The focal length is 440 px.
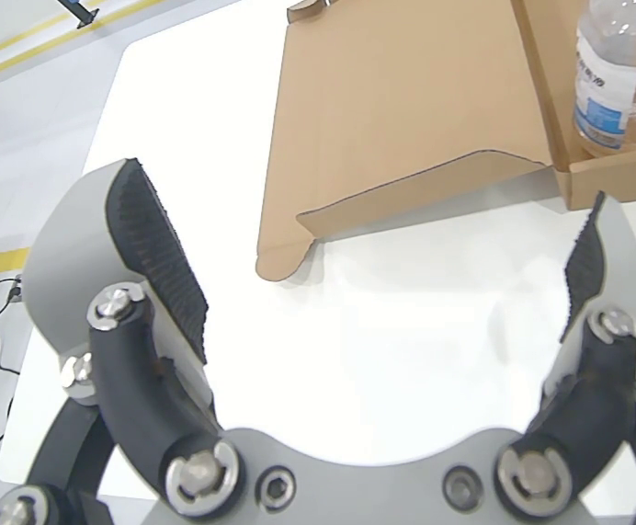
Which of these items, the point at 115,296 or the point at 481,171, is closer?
the point at 115,296

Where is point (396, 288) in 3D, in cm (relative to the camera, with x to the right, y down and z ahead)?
(6.3, 2.1, 36.1)

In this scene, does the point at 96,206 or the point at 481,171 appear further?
the point at 481,171

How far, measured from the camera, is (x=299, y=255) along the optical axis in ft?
1.278

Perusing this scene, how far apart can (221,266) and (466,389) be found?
0.258 m

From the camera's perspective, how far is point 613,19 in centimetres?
19.2

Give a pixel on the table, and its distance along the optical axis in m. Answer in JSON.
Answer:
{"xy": [197, 123], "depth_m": 0.548}

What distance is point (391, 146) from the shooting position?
0.360m

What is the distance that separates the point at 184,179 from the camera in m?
0.524

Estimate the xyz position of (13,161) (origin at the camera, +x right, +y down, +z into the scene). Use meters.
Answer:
(-1.561, -0.518, 2.374)

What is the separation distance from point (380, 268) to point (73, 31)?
3.127 meters

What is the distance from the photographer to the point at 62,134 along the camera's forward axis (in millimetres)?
2248

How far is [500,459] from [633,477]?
0.270 m

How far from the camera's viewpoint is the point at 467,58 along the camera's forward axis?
0.326 metres

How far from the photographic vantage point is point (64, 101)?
2.373 metres

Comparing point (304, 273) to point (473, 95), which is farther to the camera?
point (304, 273)

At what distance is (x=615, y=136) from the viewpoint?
0.261 meters

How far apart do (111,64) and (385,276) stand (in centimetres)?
248.6
